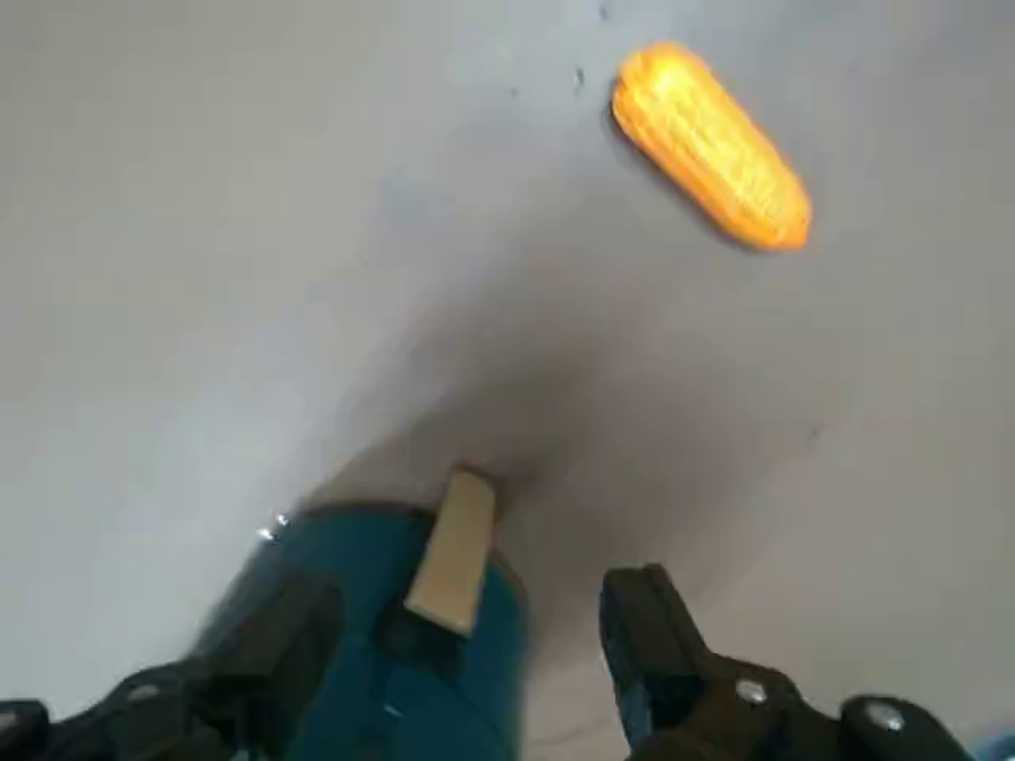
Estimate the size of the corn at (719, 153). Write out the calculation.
Actual size ≈ 13.2 cm
Opposite edges: (626, 60), (804, 238)
Size in the image = sqrt((804 - 626)^2 + (238 - 60)^2) = 252 px
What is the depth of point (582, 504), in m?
0.43
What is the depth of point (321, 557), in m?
0.38
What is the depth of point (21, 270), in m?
0.38
